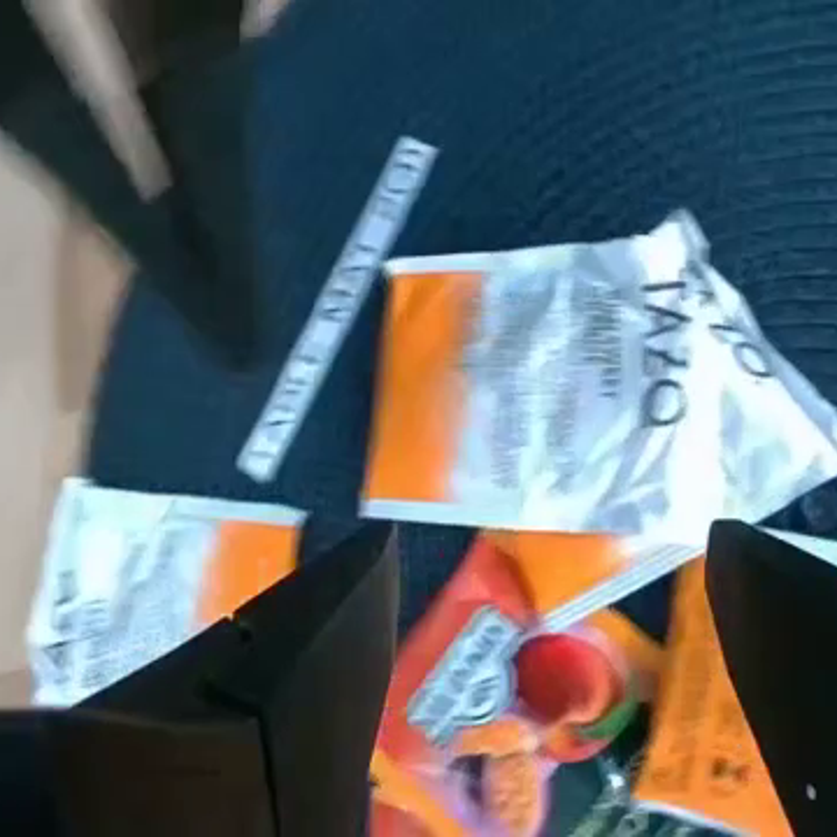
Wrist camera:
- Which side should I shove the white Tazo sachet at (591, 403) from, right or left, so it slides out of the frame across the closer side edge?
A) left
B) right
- A
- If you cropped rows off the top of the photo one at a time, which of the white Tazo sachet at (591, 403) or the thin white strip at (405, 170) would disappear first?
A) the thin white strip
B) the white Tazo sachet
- A
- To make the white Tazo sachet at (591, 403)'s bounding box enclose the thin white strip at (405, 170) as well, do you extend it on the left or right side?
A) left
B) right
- A
